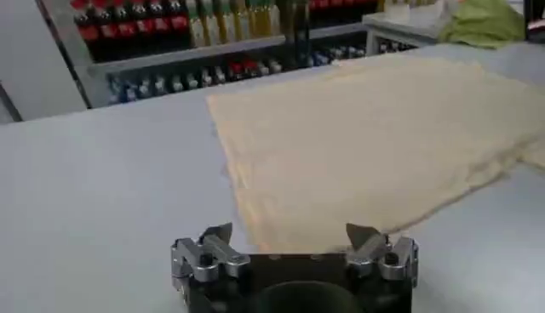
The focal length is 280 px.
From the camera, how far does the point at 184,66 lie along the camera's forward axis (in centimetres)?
151.0

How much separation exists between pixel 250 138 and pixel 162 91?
1050mm

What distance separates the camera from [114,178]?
376 millimetres

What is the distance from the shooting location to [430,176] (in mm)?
325

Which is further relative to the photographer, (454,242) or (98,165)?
(98,165)

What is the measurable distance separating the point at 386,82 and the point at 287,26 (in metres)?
0.906

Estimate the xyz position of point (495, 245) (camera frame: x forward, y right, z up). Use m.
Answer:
(0.244, 0.194, -0.075)

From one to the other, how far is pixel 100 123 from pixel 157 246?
35.9 cm

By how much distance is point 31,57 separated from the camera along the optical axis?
1.612m

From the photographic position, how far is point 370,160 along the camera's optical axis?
1.181ft

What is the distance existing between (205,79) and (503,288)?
1370mm

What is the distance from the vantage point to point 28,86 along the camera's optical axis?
1.674 m

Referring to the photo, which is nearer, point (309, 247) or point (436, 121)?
point (309, 247)

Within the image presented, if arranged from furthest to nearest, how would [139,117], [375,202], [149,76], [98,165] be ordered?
[149,76], [139,117], [98,165], [375,202]

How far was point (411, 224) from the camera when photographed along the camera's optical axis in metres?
0.271

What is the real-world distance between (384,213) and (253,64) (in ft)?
4.218

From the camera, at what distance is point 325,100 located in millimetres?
525

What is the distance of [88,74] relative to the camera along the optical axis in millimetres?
1187

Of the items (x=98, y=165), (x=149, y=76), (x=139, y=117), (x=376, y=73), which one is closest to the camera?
(x=98, y=165)

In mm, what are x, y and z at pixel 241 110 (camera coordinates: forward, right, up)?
(518, -59, 91)

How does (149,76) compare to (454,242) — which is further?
(149,76)

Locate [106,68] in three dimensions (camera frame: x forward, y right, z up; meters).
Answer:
(1.201, -0.718, 0.395)

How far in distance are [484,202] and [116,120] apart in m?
0.580
